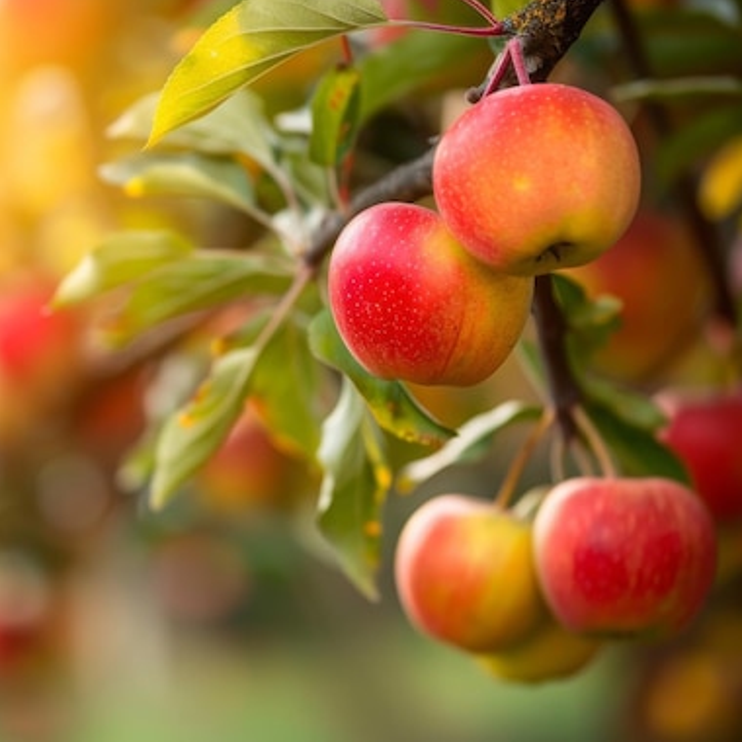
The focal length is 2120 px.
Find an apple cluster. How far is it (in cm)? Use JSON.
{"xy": [555, 571], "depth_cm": 78.9}
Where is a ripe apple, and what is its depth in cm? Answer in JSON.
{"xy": [537, 178], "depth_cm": 64.3}
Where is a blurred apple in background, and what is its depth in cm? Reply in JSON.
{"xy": [737, 465], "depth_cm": 89.6}
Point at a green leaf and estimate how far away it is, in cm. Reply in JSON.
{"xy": [258, 43], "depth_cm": 68.0}
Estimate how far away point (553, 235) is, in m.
0.648
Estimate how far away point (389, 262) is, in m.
0.677
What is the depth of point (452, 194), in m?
0.656
